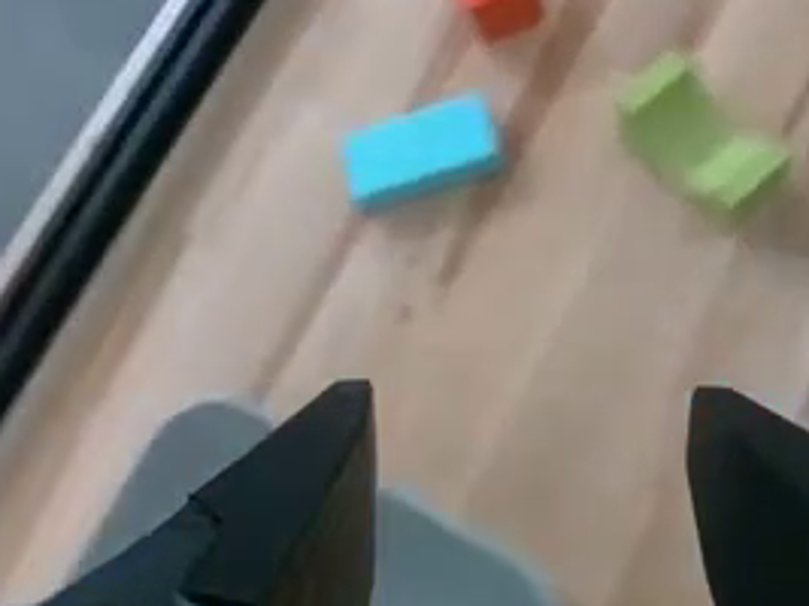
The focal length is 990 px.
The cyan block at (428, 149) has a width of 3.2 centimetres.
